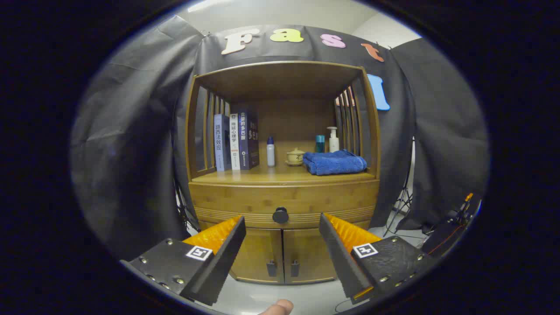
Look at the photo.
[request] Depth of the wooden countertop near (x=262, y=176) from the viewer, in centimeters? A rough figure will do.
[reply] 42
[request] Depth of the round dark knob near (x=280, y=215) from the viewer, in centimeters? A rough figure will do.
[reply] 30
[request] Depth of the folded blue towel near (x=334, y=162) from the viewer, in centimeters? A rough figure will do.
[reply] 38
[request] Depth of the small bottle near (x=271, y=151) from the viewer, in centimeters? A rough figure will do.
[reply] 59
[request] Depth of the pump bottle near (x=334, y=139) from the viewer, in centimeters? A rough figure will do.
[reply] 60
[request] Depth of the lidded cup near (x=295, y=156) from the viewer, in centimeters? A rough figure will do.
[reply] 58
